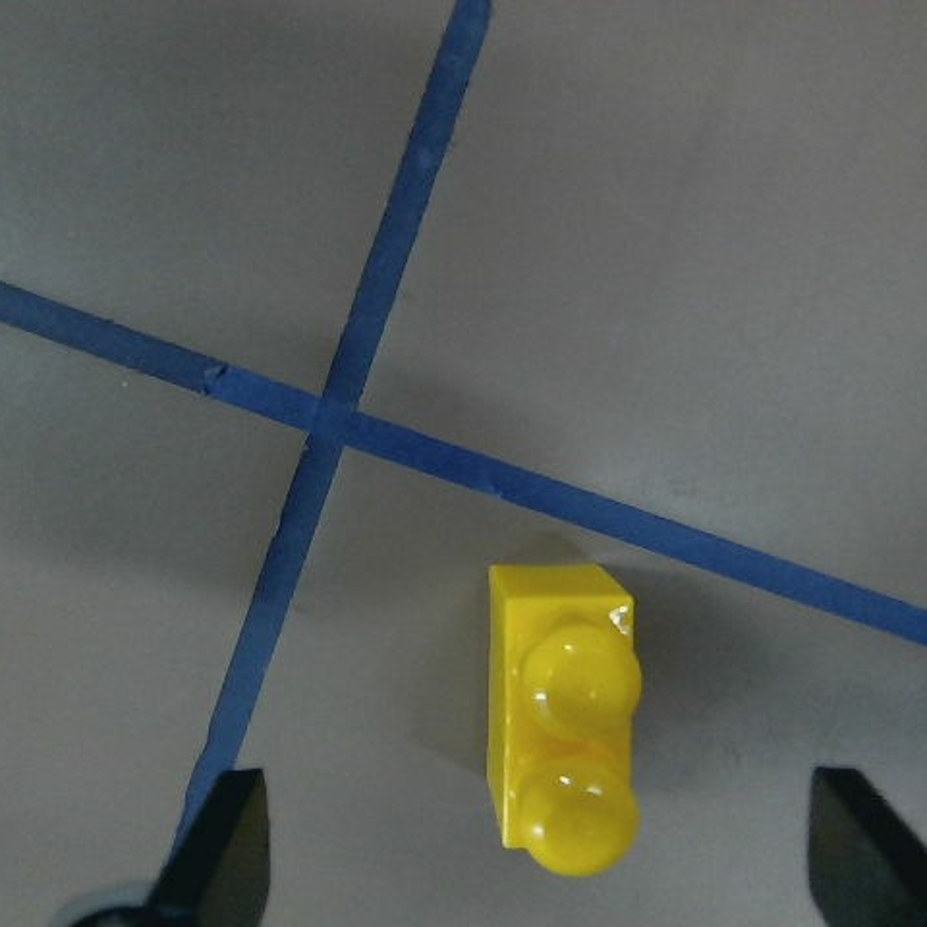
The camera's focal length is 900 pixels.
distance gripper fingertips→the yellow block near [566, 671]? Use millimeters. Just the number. 38
